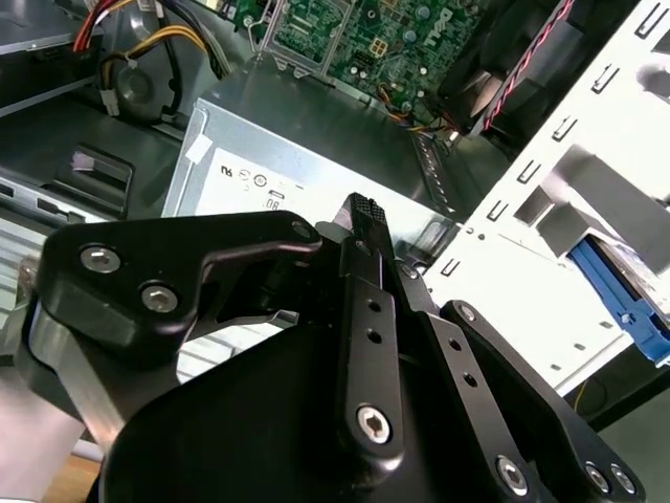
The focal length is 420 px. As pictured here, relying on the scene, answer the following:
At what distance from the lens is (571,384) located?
51.1 centimetres

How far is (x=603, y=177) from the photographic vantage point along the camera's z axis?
0.329 meters

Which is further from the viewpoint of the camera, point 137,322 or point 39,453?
point 39,453

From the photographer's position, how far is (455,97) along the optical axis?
0.798 feet

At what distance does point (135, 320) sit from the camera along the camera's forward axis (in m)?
0.066

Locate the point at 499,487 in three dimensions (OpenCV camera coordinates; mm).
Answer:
(25, 36, 62)

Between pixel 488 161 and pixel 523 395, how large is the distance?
16.1cm

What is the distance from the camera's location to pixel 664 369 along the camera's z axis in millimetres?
1619

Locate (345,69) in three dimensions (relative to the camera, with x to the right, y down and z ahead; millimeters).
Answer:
(9, -133, 307)

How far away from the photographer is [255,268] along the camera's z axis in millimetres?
105

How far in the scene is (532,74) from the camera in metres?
0.173

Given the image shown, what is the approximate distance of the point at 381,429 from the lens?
64mm

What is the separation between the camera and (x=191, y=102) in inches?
13.25

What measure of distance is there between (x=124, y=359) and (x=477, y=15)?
0.311 m

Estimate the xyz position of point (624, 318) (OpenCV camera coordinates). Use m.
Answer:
(0.204, 0.048, 0.287)

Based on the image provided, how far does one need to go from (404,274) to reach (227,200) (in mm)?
123

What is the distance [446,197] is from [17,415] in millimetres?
415

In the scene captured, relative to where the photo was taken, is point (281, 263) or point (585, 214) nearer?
point (281, 263)

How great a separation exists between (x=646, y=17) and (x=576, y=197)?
24.7 centimetres

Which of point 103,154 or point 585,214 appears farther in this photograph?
point 585,214

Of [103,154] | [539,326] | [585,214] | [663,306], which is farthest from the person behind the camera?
[539,326]

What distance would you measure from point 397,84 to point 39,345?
0.293m

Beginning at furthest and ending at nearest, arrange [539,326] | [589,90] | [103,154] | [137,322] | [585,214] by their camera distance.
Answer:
[539,326], [585,214], [103,154], [589,90], [137,322]
